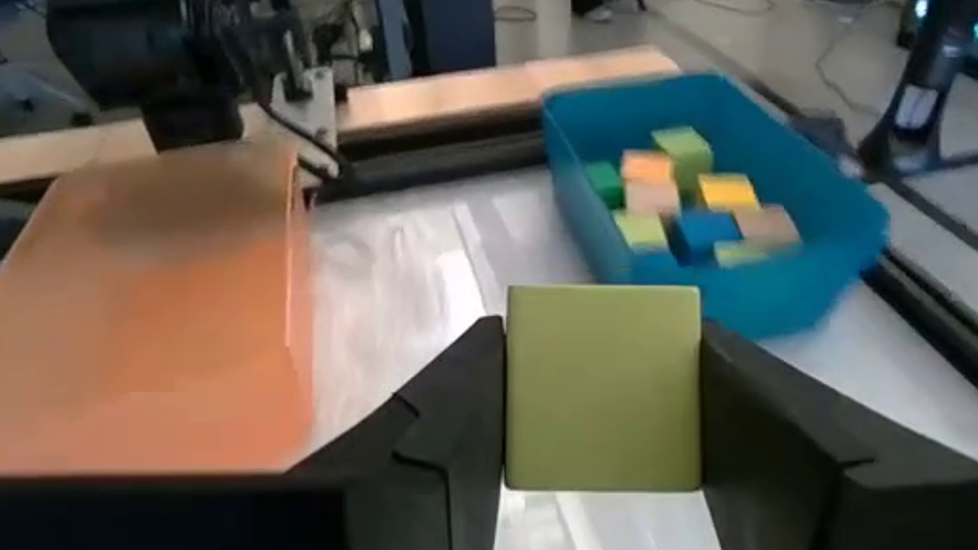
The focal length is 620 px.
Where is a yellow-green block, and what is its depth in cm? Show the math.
Position in the image: (604, 387)
Opposite edges: (603, 286), (603, 490)
Size in pixels = 490 - 286 = 204 px
Actual size ≈ 3.0 cm
Distance = focal length * actual size / size in pixels = 620 * 3.0 / 204 = 9.1 cm
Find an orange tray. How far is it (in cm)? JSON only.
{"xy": [143, 316], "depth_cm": 24.4}
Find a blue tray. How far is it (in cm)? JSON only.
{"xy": [706, 191], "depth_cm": 35.5}
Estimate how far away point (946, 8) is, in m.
1.690
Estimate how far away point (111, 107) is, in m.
0.356
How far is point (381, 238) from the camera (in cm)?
39.2
